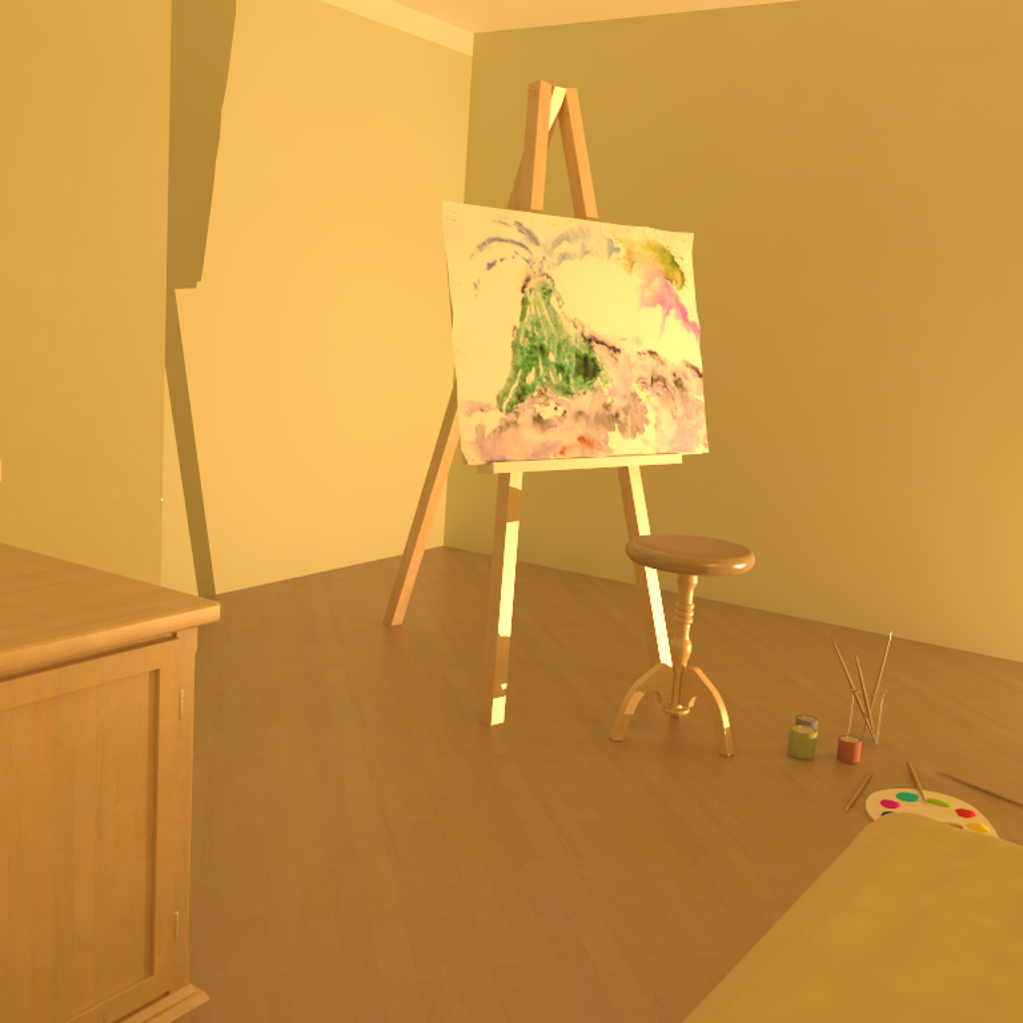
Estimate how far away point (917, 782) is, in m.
3.086
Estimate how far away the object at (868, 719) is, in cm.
337.7
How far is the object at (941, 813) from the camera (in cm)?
286.2
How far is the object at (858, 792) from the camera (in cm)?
301.1
